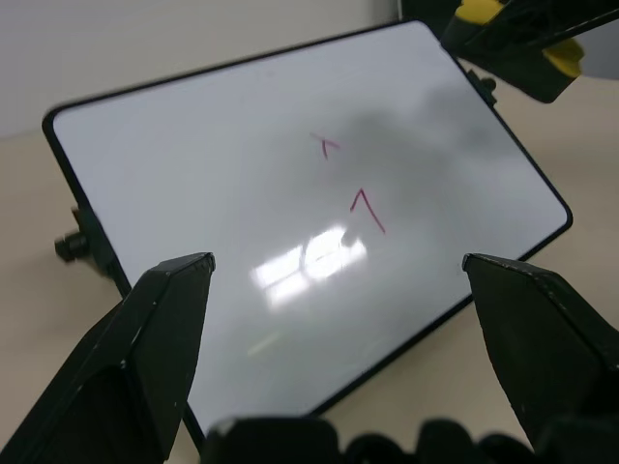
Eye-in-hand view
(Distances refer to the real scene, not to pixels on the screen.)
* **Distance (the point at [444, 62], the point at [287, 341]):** 25.0 centimetres
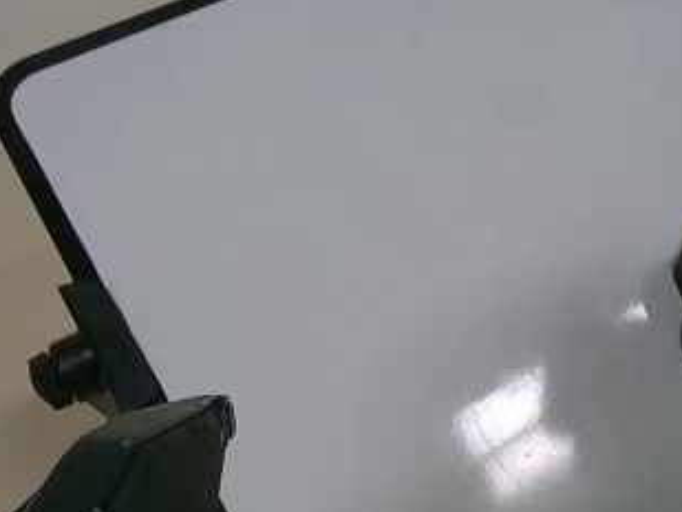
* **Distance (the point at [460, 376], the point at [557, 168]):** 6.0 centimetres
